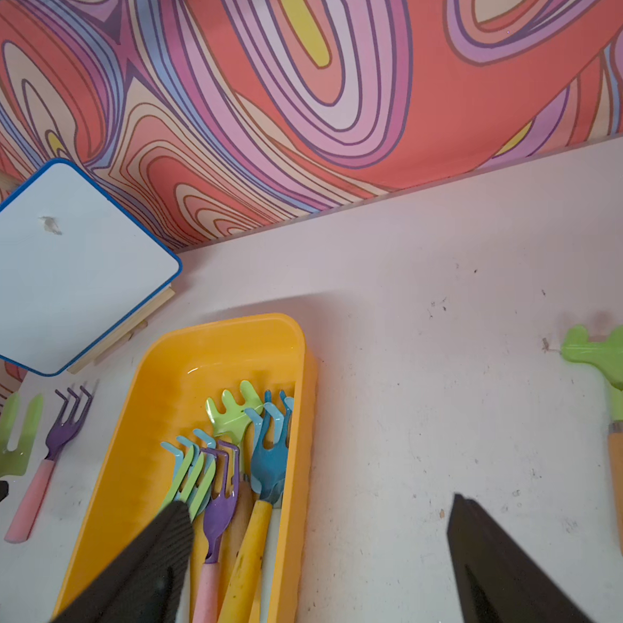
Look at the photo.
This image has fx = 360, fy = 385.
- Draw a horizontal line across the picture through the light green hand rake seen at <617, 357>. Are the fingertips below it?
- Yes.
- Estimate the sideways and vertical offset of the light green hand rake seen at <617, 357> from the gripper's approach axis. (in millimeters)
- You'd move 252 millimeters to the right and 81 millimeters down.
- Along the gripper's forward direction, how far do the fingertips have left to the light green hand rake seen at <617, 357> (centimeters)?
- 20.3 centimeters along the approach axis.
